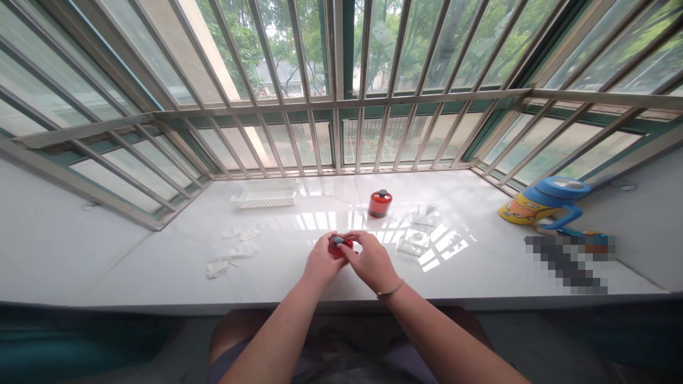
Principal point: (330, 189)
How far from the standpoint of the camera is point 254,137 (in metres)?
2.082

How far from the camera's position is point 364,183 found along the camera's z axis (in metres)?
0.935

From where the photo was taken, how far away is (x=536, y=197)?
19.37 inches

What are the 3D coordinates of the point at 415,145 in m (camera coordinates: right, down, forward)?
(3.270, -2.229, 6.347)

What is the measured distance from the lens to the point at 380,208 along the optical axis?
581 millimetres

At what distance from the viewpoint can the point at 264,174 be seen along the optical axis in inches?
34.69

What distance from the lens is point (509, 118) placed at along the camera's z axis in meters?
0.672

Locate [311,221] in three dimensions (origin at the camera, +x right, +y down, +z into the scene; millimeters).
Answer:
(-154, 332, 1296)

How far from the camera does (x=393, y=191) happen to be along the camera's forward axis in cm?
102.2

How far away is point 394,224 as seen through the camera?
1.359 metres

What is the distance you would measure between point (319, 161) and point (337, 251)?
0.565m

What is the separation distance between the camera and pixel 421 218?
23.86 inches

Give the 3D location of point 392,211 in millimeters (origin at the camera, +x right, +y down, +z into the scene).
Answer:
(481, 222, 1289)
